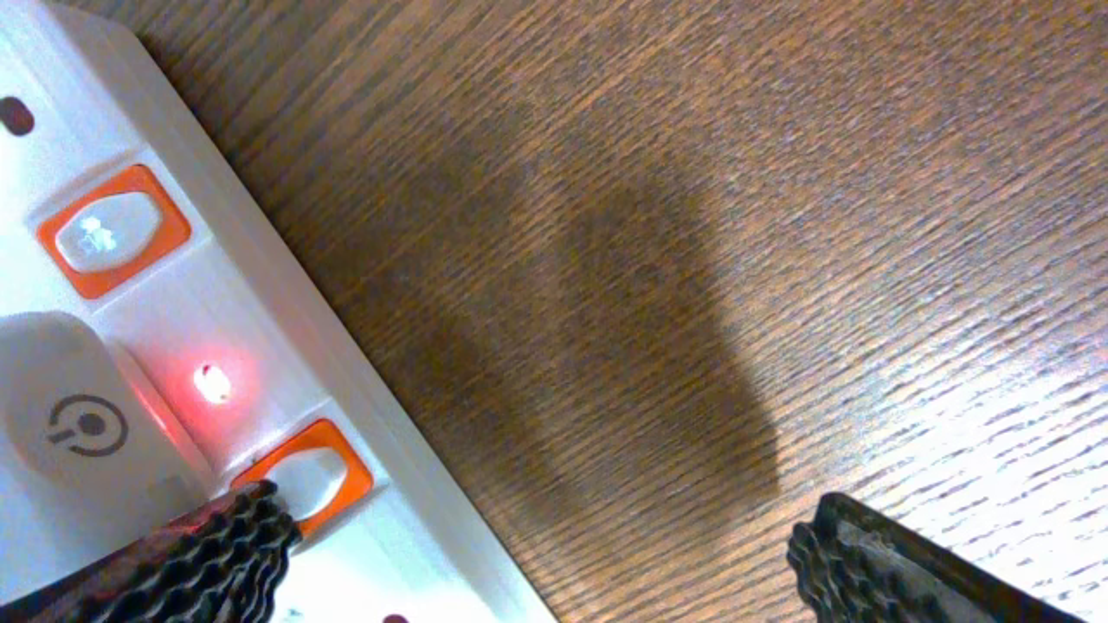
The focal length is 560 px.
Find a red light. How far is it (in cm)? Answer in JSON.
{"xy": [213, 381], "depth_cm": 9.8}
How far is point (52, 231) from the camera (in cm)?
9.7
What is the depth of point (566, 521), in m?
0.118
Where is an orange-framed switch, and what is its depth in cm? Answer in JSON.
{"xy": [298, 471], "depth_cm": 9.9}
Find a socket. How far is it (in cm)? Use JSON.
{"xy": [158, 348], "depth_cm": 9.7}
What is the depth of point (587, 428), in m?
0.114
